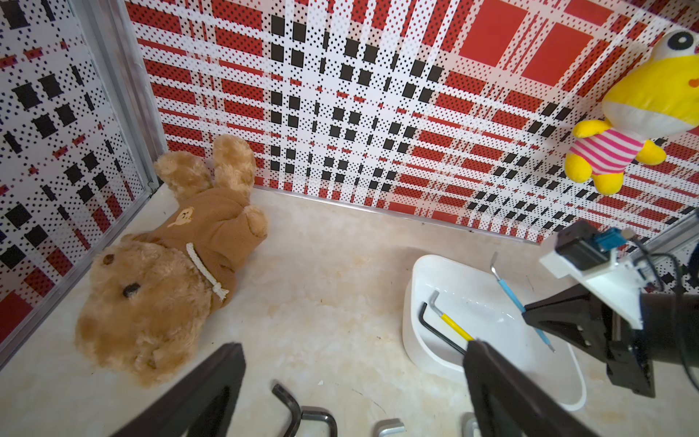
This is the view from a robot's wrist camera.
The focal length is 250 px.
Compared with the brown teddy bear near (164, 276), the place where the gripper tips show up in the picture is lower.
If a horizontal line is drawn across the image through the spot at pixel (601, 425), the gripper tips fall above it.
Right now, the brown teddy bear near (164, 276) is 25.1 centimetres from the gripper tips.
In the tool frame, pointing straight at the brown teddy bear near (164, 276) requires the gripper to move down.
